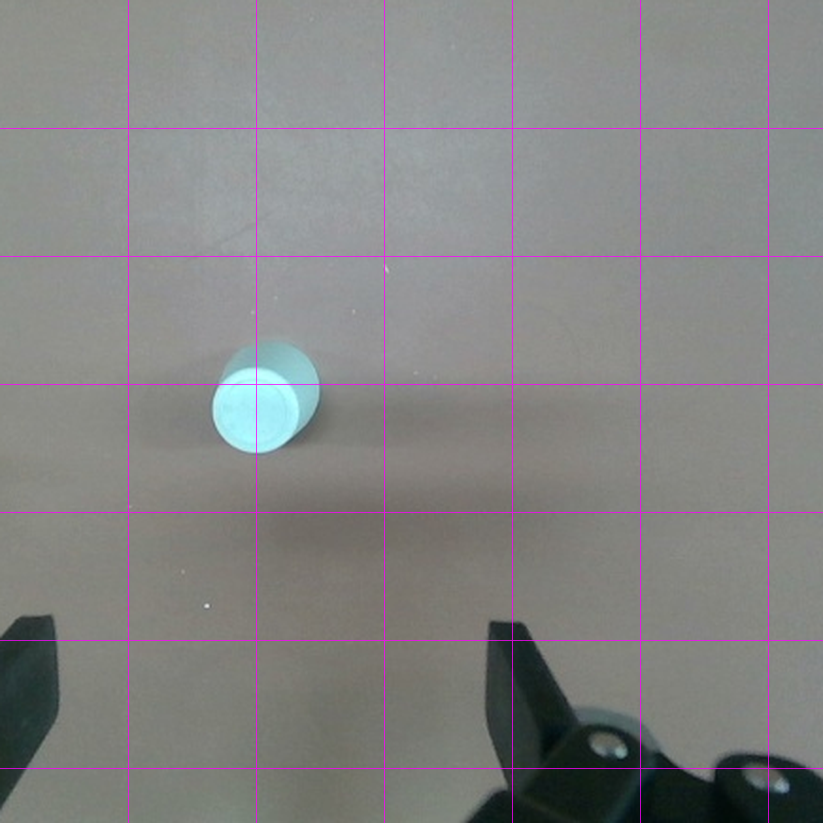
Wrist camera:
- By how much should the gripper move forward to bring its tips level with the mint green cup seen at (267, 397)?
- 30.8 cm
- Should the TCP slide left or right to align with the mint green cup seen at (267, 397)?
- left
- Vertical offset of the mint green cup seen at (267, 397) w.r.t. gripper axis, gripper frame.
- up 0.9 cm
